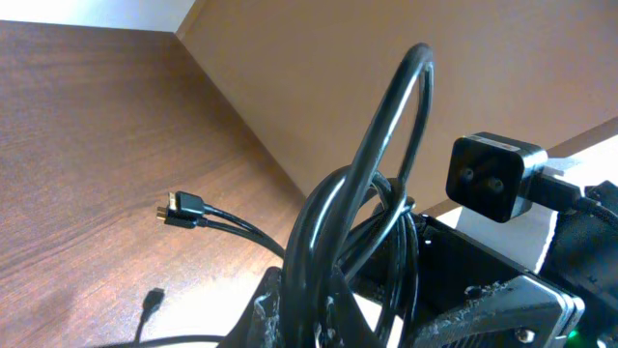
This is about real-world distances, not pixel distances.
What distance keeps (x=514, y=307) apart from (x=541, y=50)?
0.680m

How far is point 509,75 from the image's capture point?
0.653 metres

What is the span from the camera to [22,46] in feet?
1.835

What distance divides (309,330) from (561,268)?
17.0cm

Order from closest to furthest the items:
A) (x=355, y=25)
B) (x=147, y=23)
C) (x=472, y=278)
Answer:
(x=472, y=278)
(x=355, y=25)
(x=147, y=23)

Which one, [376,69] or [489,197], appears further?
[376,69]

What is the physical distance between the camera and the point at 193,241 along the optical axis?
1.948ft

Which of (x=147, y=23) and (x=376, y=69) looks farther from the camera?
(x=147, y=23)

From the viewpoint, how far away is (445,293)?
0.587 feet

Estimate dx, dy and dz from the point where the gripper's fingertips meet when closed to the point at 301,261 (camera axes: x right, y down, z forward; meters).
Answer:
(-0.001, -0.010, -0.009)

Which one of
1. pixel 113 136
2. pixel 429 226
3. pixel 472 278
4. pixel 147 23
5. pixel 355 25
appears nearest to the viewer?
pixel 472 278

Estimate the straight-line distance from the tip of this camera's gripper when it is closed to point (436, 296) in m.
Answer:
0.120

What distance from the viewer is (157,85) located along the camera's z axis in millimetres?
753

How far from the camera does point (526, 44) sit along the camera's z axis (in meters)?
0.623

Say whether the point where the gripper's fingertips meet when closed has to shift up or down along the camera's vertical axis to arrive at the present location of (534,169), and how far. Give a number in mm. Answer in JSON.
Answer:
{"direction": "up", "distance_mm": 36}

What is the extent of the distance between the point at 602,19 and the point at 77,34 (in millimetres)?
1032

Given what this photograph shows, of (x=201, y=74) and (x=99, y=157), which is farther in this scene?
(x=201, y=74)

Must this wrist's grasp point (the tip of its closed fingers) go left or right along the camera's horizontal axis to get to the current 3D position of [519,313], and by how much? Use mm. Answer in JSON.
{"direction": "right", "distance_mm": 93}

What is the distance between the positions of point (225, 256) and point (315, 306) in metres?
0.586

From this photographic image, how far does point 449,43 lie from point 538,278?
66.2 centimetres

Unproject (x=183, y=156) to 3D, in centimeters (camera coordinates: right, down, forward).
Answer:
(-27.8, -4.1, 69.2)

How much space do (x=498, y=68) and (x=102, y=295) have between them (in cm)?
82.8

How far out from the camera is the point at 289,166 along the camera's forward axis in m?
0.942

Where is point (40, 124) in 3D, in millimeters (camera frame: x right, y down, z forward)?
(-441, -82, 507)

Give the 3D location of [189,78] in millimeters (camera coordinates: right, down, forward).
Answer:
(-330, -263, 858)

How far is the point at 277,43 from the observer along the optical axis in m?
0.832

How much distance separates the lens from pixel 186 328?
499mm
